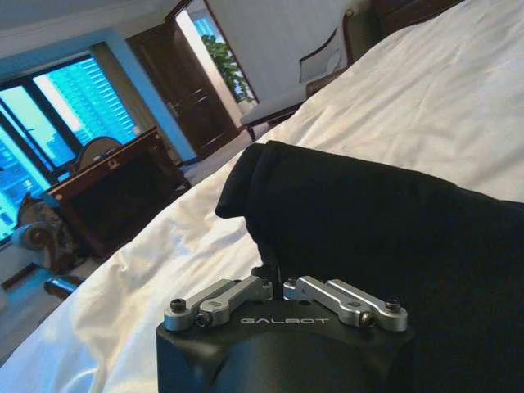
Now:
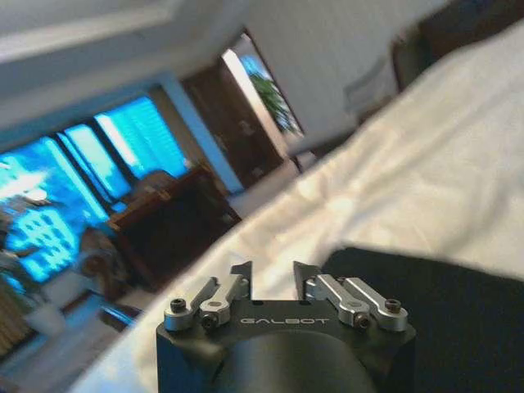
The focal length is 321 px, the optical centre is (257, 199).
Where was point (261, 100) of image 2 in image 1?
[215, 66]
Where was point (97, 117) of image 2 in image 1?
[35, 78]
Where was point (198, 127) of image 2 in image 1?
[149, 92]
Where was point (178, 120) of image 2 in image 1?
[126, 84]
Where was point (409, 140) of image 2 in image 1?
[343, 115]
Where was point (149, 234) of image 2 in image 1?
[97, 204]
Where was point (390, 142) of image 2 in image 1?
[327, 116]
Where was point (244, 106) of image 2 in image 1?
[197, 72]
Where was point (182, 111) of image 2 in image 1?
[131, 75]
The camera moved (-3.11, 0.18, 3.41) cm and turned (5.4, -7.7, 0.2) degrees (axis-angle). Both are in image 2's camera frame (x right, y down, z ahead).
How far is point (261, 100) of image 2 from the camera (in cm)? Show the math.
Same point in image 1: (215, 66)
Lens distortion: small
Without the rotation = (215, 66) rotated by (-5.4, 7.7, -0.2) degrees = (259, 101)
Disparity in x = 259 - 261 = -2 px, too small to triangulate
Depth by eye ~ 517.7 cm
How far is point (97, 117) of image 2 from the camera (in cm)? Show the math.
Same point in image 1: (35, 78)
Lens distortion: small
Without the rotation = (35, 78) rotated by (-5.4, 7.7, -0.2) degrees = (98, 120)
Disparity in y = 120 - 117 = 3 px, too small to triangulate
Depth by eye ~ 405.5 cm
